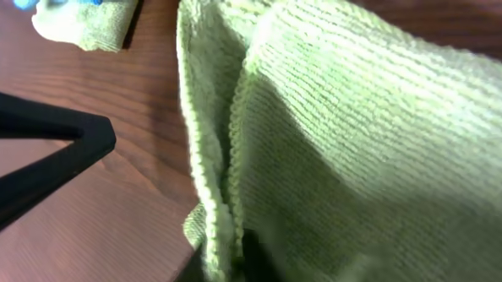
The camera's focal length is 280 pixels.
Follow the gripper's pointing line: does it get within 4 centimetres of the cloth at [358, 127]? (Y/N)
N

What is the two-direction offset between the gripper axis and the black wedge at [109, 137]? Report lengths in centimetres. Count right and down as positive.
[-5.9, -2.2]

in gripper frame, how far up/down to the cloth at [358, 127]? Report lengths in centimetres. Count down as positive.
-3.3

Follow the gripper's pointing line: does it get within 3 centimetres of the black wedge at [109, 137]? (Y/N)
N

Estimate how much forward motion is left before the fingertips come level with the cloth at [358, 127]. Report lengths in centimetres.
3.7

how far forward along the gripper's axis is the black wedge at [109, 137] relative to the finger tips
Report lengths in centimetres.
5.2

